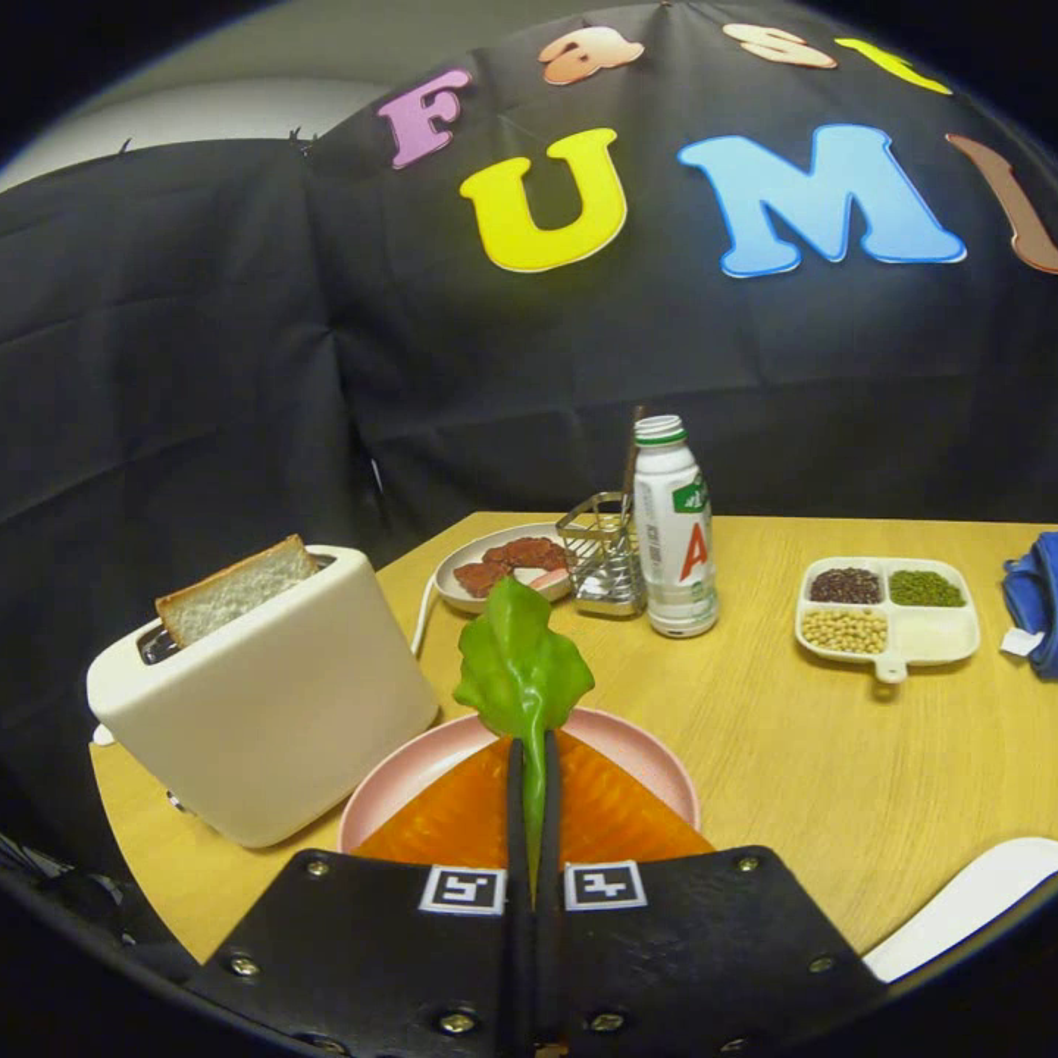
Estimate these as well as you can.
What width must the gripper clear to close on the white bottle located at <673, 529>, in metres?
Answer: I'd put it at 0.060 metres.
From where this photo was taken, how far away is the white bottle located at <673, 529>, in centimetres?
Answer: About 34.8 centimetres.
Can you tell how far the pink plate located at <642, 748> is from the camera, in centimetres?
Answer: I'd say 25.3 centimetres.
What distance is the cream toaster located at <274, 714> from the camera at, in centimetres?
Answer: 23.0 centimetres.
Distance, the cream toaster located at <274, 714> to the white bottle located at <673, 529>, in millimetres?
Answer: About 305 millimetres.
